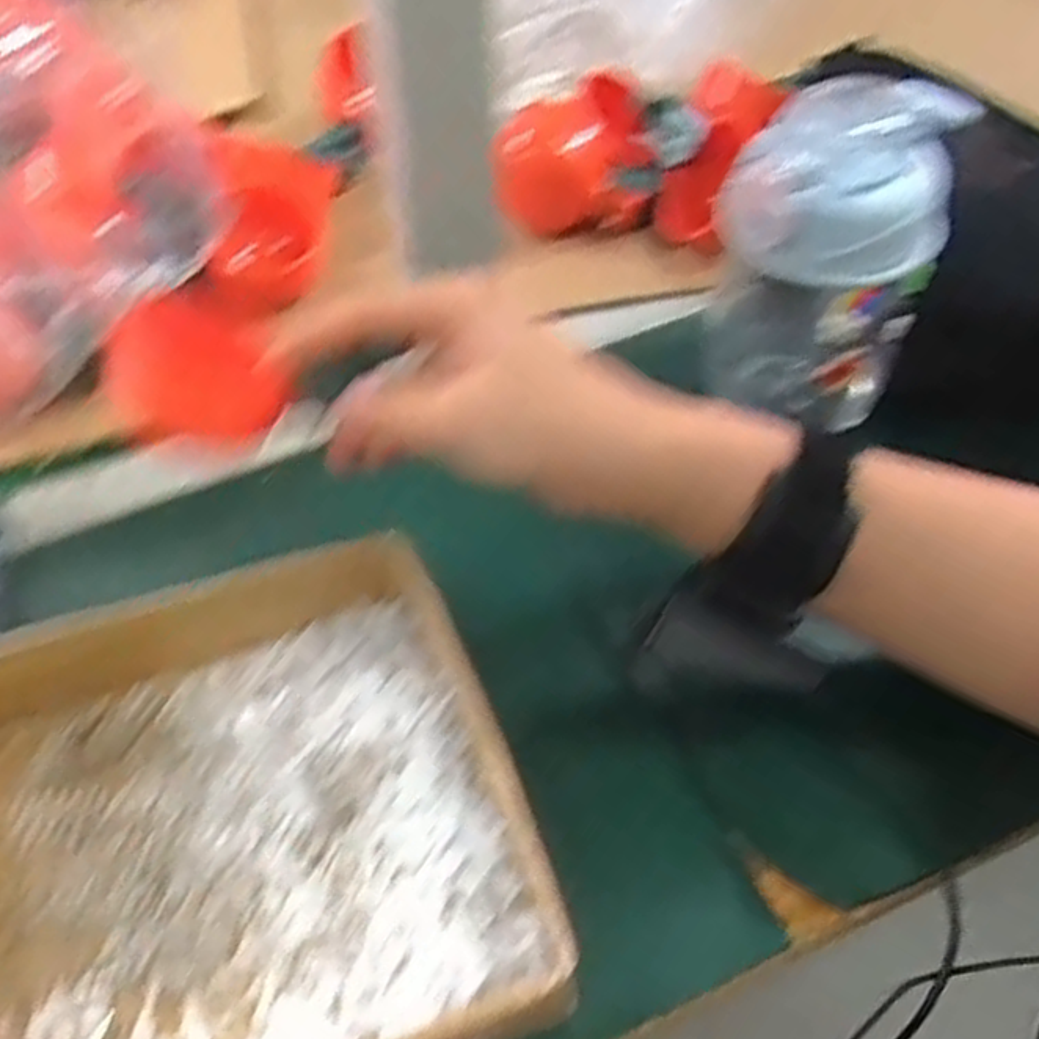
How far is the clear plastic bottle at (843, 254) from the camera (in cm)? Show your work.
Edge pixels: (877, 74), (767, 413)
Real size ≈ 15.4 cm
Size in the image = √((877 − 767)² + (413 − 74)²) = 356 px
Focal length ≈ 1080 px
Distance from the camera = focal length × real size ÷ size in the image = 1080 × 15.4 ÷ 356 = 46.7 cm
